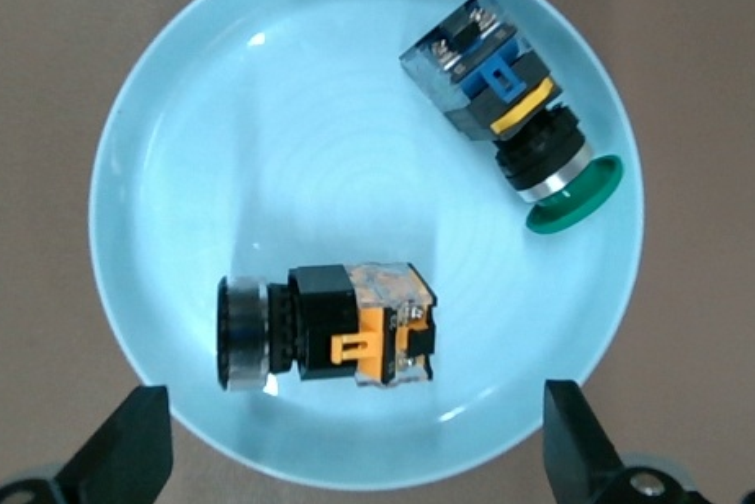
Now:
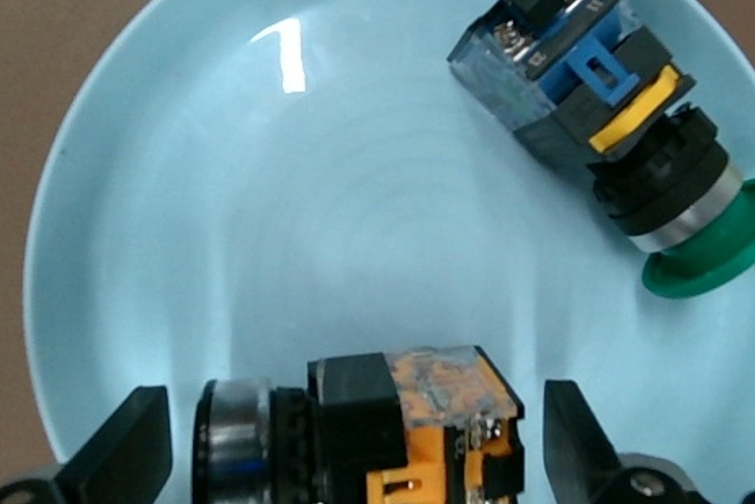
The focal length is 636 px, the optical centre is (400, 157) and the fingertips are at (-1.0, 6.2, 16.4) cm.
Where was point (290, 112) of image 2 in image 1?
[282, 89]
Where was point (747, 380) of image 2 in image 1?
[591, 296]
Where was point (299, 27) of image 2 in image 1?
[292, 26]
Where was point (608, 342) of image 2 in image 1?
[502, 265]
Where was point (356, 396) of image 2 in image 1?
[324, 289]
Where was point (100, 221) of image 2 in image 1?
[141, 164]
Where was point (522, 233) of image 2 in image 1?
[445, 185]
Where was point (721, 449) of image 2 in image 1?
[569, 346]
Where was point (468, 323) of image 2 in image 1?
[403, 246]
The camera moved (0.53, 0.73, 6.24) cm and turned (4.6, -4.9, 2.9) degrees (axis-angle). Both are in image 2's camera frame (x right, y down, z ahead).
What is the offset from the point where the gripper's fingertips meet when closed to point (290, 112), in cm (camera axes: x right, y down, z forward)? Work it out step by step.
Same point in image 1: (282, 89)
Lens distortion: small
Corrected for the turn = (282, 89) rotated by (-4.6, 4.9, -2.9) degrees = (336, 145)
Disparity in x = 336 - 290 = 46 px
Pixels from centre = 336 - 400 = -64 px
Depth = (focal length × move right - pixels from centre × move ahead) / disparity = (636 × 0.53 - (-64) × 6.24) / 46 = (337.08 - (-399.36)) / 46 = 736.44 / 46 = 16.0 cm
Right of the camera = (x - centre x) × depth / focal length = (290 - 400) × 16.0 / 636 = -2.8 cm
Down from the camera = (y - centre y) × depth / focal length = (112 - 157) × 16.0 / 636 = -1.1 cm
Offset = (right, down, depth) - fingertips = (-2.8, -1.1, 16.0) - (-1.0, 6.2, 16.4) = (-1.8, -7.3, -0.4) cm
If I closed now, would that point be between the fingertips? no
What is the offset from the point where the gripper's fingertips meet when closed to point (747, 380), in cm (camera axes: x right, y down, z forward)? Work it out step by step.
Same point in image 1: (591, 296)
Lens distortion: small
Corrected for the turn = (591, 296) rotated by (-4.6, 4.9, -2.9) degrees = (665, 344)
Disparity in x = 665 - 747 = -82 px
Pixels from centre = 665 - 400 = 265 px
Depth = (focal length × move right - pixels from centre × move ahead) / disparity = (636 × 0.53 - 265 × 6.24) / (-82) = (337.08 - 1653.6) / (-82) = -1316.52 / (-82) = 16.1 cm
Right of the camera = (x - centre x) × depth / focal length = (747 - 400) × 16.1 / 636 = 8.8 cm
Down from the camera = (y - centre y) × depth / focal length = (380 - 157) × 16.1 / 636 = 5.6 cm
Offset = (right, down, depth) - fingertips = (8.8, 5.6, 16.1) - (-1.0, 6.2, 16.4) = (9.8, -0.6, -0.3) cm
If I closed now, would that point be between the fingertips? no
